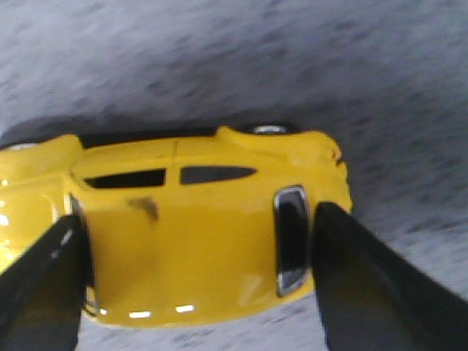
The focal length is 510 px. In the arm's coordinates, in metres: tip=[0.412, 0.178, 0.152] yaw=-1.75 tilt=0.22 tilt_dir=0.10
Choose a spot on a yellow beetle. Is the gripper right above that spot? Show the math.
Yellow beetle: pixel (199, 220)
Where the gripper would land: (207, 248)
Error right in the image ≈ -0.002 m
Error up in the image ≈ 0.009 m
Image right, in the arm's axes = (cos(yaw), sin(yaw)) = (cos(-1.75), sin(-1.75)) = (-0.178, -0.984)
Image up, in the arm's axes = (-sin(yaw), cos(yaw)) = (0.984, -0.178)
Move = error right · image right + error up · image up = -0.002 · (-0.178, -0.984) + 0.009 · (0.984, -0.178) = (0.009, 0.000) m
New position = tip + move = (0.412, 0.178) + (0.009, 0.000) = (0.421, 0.178) m
Distance to move = √(0.009² + 0.000²) = 0.009 m
Lined up (within 0.02 m)? 0.009 < 0.02, so yes
